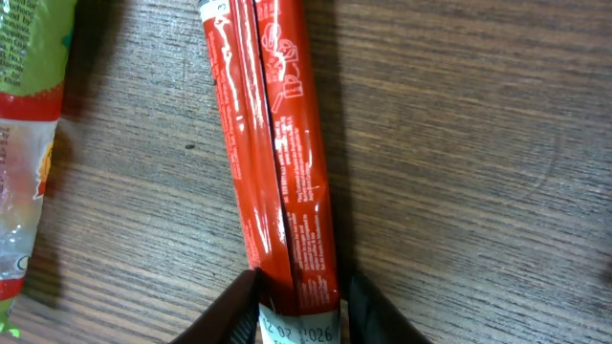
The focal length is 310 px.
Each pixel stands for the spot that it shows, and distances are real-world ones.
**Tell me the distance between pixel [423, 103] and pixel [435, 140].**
0.4 inches

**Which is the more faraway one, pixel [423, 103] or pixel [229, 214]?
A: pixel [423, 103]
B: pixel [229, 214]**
B

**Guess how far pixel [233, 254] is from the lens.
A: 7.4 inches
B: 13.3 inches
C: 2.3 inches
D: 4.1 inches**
D

